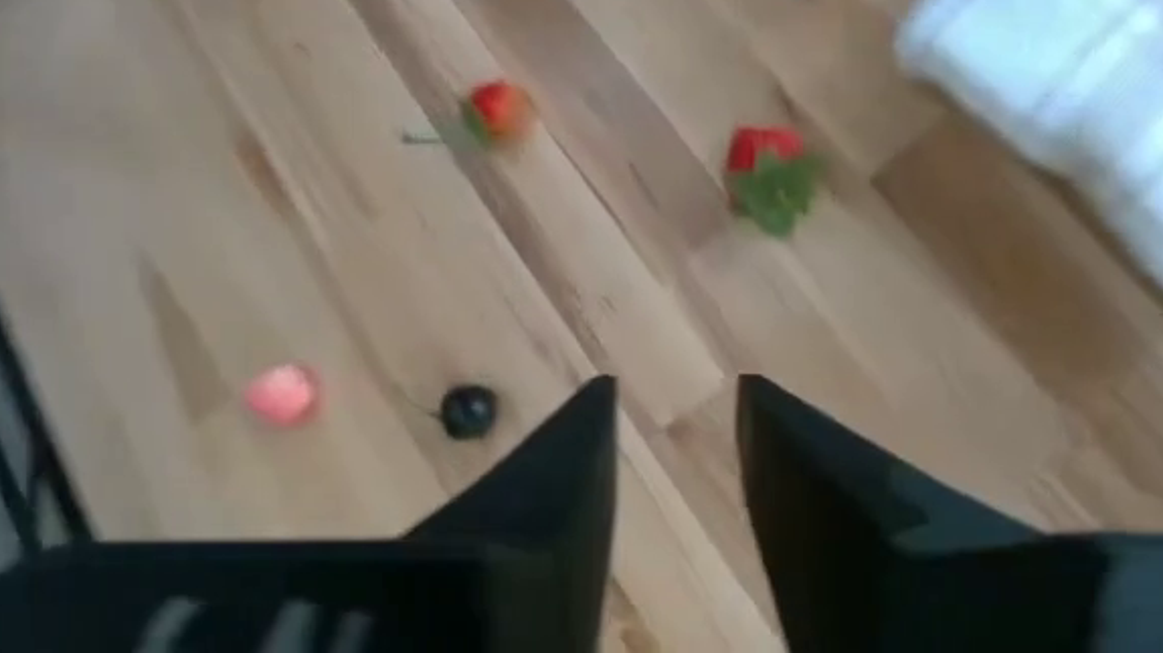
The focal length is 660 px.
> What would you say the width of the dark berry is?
1.0 inches
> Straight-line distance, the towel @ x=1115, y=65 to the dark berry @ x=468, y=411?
10.2 inches
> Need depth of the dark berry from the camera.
11.0 inches
